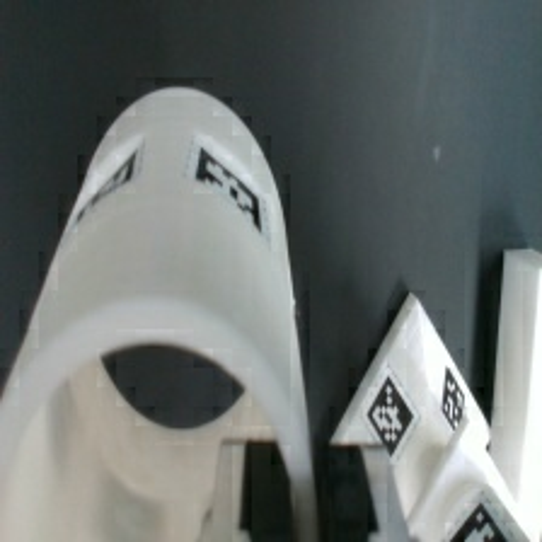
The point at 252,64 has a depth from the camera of twenty-two centimetres.
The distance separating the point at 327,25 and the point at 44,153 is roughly sixteen centimetres.
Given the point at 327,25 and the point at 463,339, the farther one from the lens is the point at 463,339.
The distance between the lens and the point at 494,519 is eighteen centimetres.
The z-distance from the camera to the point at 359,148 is twenty-four centimetres.
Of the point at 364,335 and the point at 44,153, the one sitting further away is the point at 364,335.
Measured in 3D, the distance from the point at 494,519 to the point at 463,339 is ten centimetres.
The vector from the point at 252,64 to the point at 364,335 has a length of twelve centimetres.
